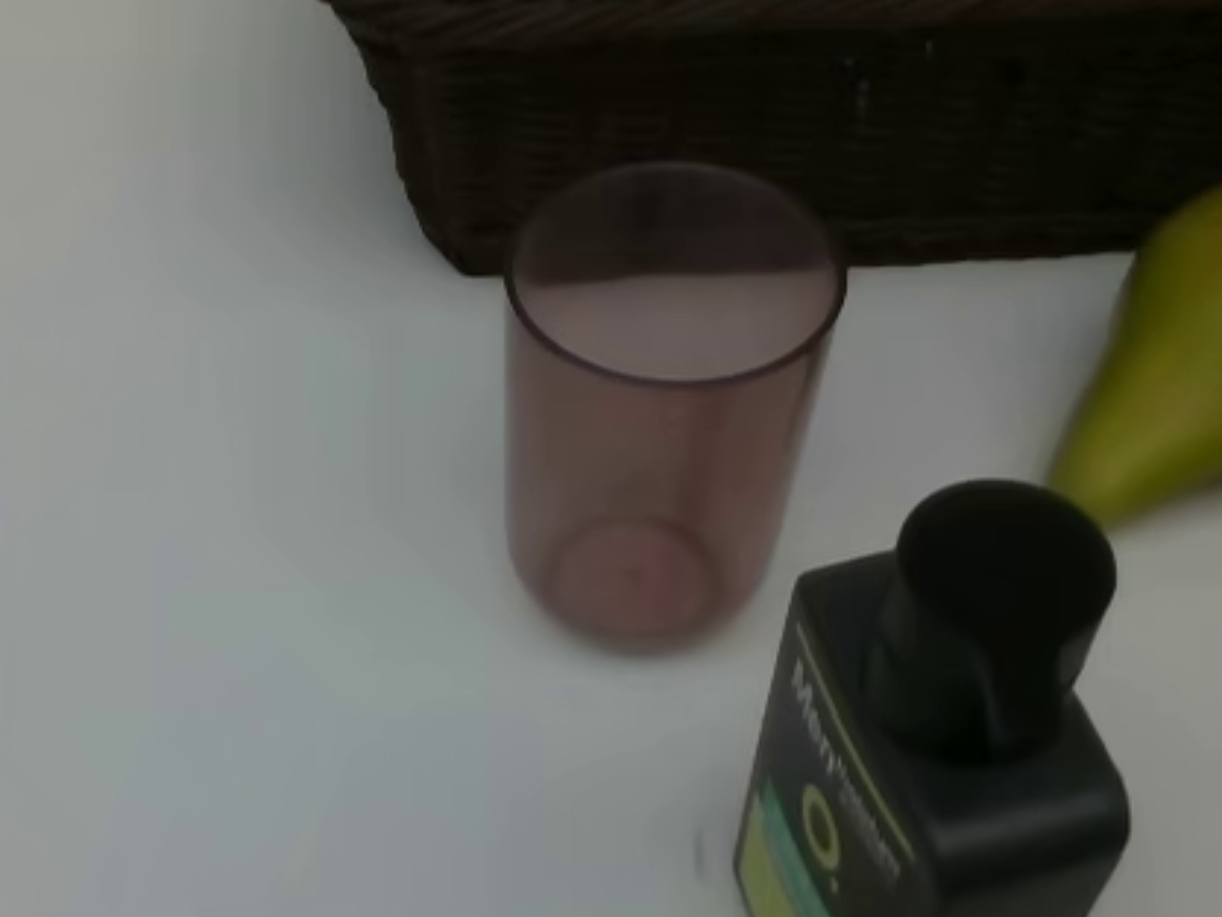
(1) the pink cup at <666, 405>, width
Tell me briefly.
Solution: Just about 61 millimetres.
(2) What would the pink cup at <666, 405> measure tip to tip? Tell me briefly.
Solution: Probably 104 millimetres.
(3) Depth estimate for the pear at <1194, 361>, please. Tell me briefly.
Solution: Estimated at 399 millimetres.
